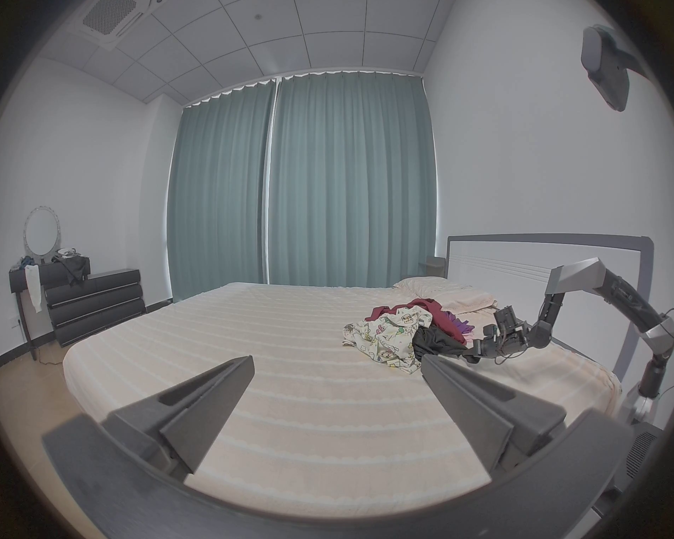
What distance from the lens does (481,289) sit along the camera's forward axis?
93.7 centimetres

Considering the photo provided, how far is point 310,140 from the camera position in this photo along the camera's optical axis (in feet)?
5.530

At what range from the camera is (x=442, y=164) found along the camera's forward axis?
59.08 inches

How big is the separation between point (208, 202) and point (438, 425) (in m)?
2.607

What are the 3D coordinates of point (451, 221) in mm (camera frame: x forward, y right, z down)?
(1435, 1017, -425)

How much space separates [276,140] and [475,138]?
189.0 cm

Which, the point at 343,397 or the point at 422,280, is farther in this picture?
the point at 422,280

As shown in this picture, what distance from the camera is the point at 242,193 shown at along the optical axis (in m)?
1.804

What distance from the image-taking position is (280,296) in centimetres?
125.7

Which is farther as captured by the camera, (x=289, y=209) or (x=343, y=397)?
(x=289, y=209)

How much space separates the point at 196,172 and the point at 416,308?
107.60 inches

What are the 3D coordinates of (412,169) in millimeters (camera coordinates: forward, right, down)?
(1685, 792, -1040)

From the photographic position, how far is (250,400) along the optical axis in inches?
14.23

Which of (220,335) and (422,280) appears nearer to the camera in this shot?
(220,335)

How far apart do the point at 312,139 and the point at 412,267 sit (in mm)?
1747

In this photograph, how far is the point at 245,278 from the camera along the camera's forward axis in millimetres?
1935

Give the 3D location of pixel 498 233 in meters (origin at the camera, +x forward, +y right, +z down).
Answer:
(0.861, 0.964, -0.212)

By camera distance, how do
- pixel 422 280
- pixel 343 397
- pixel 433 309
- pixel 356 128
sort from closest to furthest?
pixel 343 397
pixel 433 309
pixel 422 280
pixel 356 128

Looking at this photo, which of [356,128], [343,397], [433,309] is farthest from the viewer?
[356,128]

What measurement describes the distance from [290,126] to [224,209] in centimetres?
119.2

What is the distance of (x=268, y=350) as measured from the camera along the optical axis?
592mm

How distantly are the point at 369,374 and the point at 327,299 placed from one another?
0.744m

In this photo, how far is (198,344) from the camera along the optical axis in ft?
1.872
